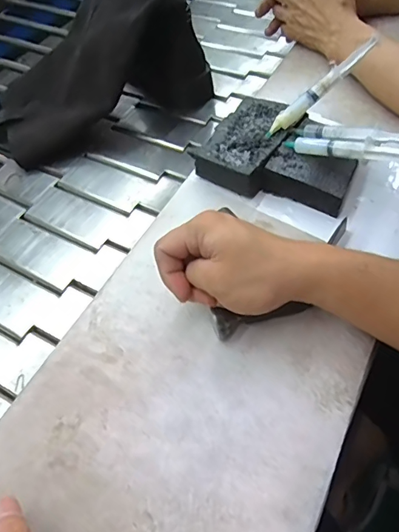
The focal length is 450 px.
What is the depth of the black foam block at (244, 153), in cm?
52.1
